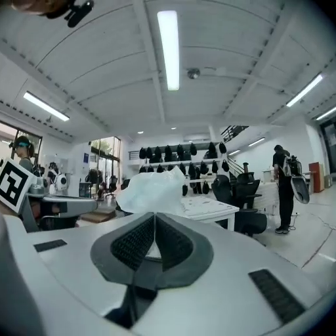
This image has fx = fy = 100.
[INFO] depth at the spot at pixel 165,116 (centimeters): 279
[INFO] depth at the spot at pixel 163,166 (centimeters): 224
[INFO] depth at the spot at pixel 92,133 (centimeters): 308
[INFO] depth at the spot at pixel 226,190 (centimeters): 140
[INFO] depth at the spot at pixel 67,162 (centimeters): 289
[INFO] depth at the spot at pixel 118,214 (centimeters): 267
